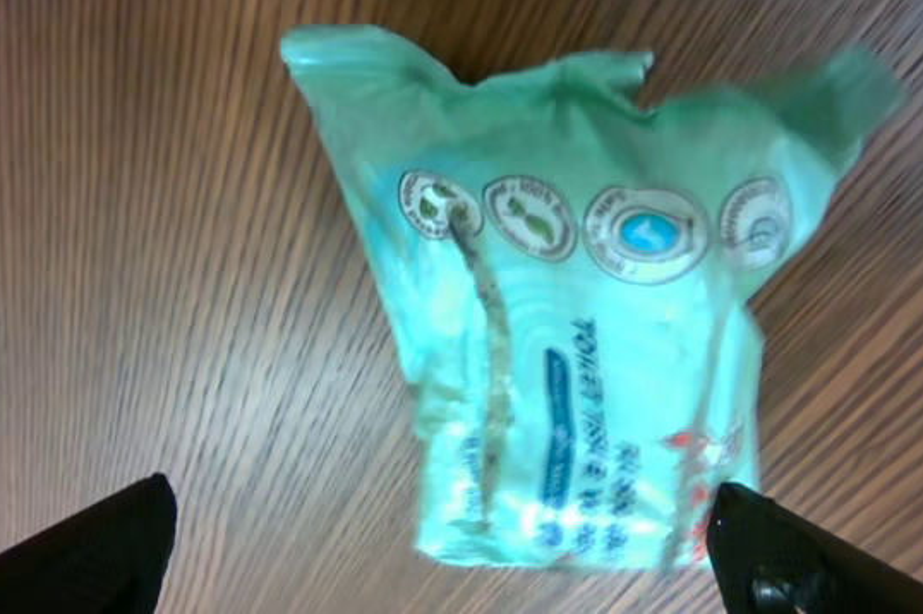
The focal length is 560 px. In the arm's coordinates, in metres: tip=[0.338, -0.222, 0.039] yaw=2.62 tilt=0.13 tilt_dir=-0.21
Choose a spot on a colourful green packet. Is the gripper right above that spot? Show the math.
Colourful green packet: pixel (580, 222)
Going straight down, the gripper lands at: (466, 356)
Offset right in the picture ≈ 0.020 m
Offset up in the picture ≈ 0.045 m
Picture right, in the arm's axes = (cos(yaw), sin(yaw)) = (cos(2.62), sin(2.62)) = (-0.867, 0.498)
Picture up, in the arm's axes = (-sin(yaw), cos(yaw)) = (-0.498, -0.867)
Move = offset right · picture right + offset up · picture up = 0.020 · (-0.867, 0.498) + 0.045 · (-0.498, -0.867) = (-0.040, -0.029) m
Target = tip + move = (0.338, -0.222) + (-0.040, -0.029) = (0.298, -0.251) m
Length of the move = √((-0.040)² + (-0.029)²) = 0.049 m
Lined up (within 0.02 m)? 0.049 ≥ 0.02, so no
